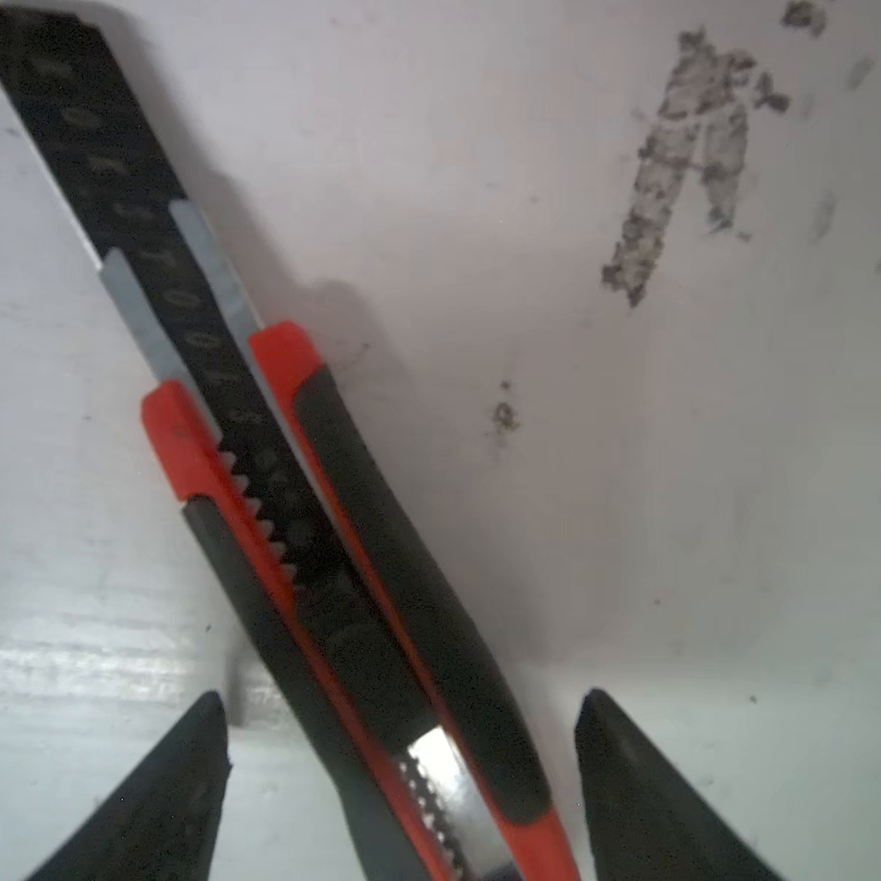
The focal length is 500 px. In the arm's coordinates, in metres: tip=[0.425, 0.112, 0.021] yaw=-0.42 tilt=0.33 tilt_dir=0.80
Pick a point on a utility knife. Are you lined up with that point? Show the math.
Utility knife: at (314, 533)
Going straight down, the gripper lands at: (401, 715)
Error right in the picture ≈ -0.016 m
Error up in the picture ≈ 0.036 m
Picture right, in the arm's axes = (cos(yaw), sin(yaw)) = (cos(-0.42), sin(-0.42)) = (0.913, -0.408)
Picture up, in the arm's axes = (-sin(yaw), cos(yaw)) = (0.408, 0.913)
Move = error right * picture right + error up * picture up = -0.016 * (0.913, -0.408) + 0.036 * (0.408, 0.913) = (0.000, 0.039) m
Target = tip + move = (0.425, 0.112) + (0.000, 0.039) = (0.425, 0.151) m
Length of the move = sqrt(0.000^2 + 0.039^2) = 0.039 m
Lined up (within 0.02 m)? 0.039 >= 0.02, so no
